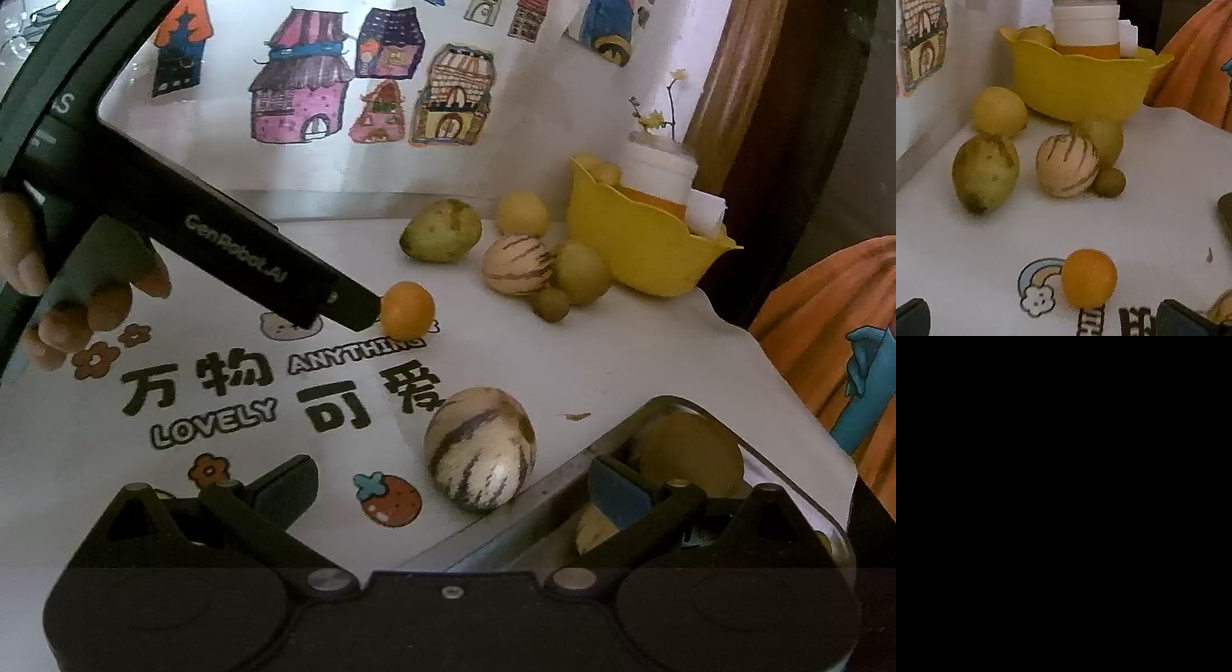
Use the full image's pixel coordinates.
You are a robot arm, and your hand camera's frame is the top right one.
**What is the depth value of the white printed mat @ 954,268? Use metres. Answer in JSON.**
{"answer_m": 0.208}

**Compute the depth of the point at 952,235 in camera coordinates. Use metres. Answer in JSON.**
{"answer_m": 0.233}

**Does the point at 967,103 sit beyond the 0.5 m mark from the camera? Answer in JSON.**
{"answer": false}

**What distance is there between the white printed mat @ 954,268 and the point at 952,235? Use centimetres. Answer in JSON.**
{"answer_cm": 3.1}

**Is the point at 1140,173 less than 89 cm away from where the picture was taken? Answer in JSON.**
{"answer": true}

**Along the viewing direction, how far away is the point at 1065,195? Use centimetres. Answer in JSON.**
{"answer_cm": 28.9}

